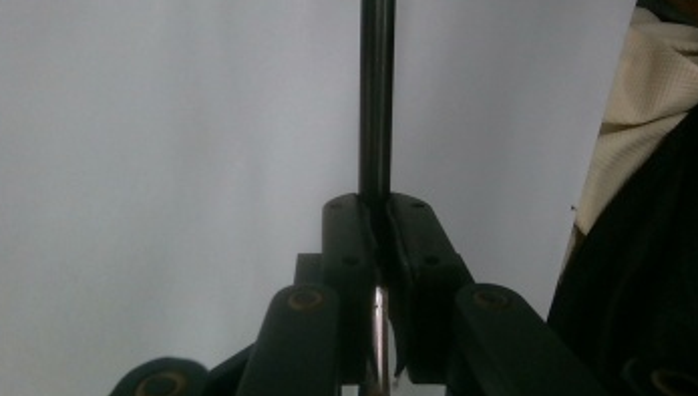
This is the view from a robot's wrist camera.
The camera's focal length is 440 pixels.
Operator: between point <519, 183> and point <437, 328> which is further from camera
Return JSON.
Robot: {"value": "point <519, 183>"}
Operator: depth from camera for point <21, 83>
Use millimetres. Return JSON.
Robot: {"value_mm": 153}
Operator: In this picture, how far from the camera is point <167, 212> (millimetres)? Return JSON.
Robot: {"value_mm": 161}
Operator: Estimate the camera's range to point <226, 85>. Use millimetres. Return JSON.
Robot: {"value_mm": 166}
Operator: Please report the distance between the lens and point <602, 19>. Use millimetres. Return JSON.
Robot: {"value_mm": 192}
